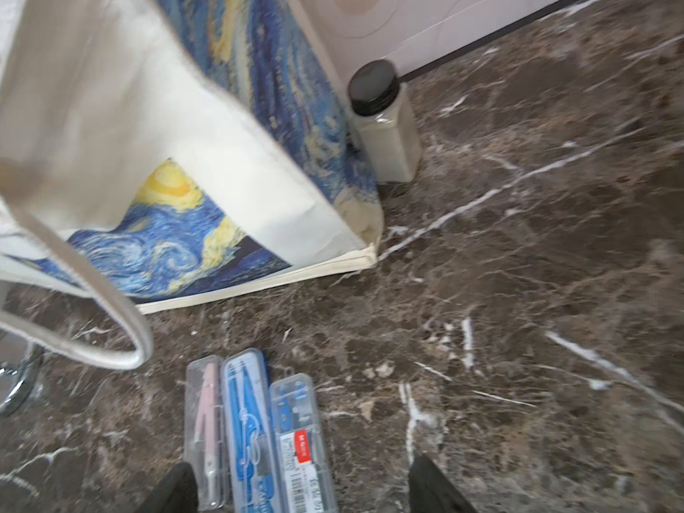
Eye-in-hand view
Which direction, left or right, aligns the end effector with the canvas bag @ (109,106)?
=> Left.
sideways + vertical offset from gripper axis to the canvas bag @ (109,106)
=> 8 centimeters left and 9 centimeters up.
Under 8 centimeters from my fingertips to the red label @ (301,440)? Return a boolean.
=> False
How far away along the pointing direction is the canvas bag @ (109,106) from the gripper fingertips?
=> 9 centimeters.
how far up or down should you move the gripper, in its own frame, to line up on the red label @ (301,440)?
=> 15 centimeters down.
